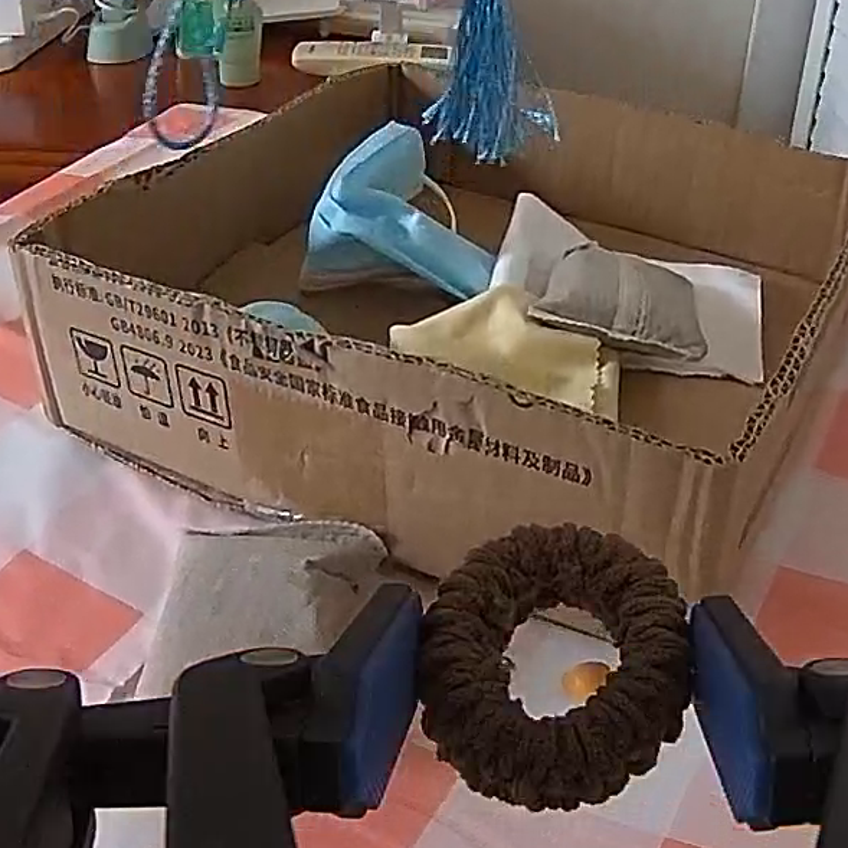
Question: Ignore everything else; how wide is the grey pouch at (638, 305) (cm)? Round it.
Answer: 6 centimeters

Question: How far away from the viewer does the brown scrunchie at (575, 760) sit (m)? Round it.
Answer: 0.12 meters

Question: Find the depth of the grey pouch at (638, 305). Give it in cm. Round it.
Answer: 39 centimeters

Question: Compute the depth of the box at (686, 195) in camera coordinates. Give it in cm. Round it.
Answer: 50 centimeters

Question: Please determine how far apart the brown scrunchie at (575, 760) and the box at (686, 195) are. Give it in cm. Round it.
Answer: 40 centimeters

